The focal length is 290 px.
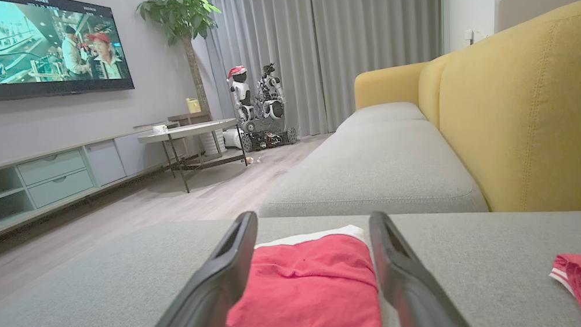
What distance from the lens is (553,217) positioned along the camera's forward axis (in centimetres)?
37.5

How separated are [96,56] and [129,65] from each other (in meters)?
0.391

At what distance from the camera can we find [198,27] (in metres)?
3.309

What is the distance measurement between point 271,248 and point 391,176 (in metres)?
0.468

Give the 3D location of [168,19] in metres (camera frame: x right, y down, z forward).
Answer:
(-1.285, -1.516, 3.273)

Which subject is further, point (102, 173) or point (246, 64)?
point (246, 64)

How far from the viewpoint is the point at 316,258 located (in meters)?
0.291

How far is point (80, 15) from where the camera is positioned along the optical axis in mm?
2486

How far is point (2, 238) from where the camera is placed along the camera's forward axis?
1956mm

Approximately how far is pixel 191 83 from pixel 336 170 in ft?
11.211

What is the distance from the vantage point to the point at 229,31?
4054mm

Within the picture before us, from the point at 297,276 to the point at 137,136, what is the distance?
260.5cm

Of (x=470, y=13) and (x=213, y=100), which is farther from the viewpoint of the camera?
(x=213, y=100)

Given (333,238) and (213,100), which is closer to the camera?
(333,238)

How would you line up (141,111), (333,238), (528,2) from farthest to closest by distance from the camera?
1. (141,111)
2. (528,2)
3. (333,238)

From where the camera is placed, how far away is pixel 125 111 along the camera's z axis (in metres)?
2.846

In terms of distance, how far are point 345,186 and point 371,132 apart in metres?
0.651

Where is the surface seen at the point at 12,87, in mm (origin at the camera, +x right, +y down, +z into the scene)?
(-1822, -499, 1982)

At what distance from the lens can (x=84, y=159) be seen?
6.960ft

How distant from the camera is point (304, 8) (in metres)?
3.656

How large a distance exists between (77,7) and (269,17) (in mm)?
2073

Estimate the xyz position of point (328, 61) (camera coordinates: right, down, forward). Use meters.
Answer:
(0.482, -1.263, 3.713)

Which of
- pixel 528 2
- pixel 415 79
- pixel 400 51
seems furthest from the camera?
pixel 400 51
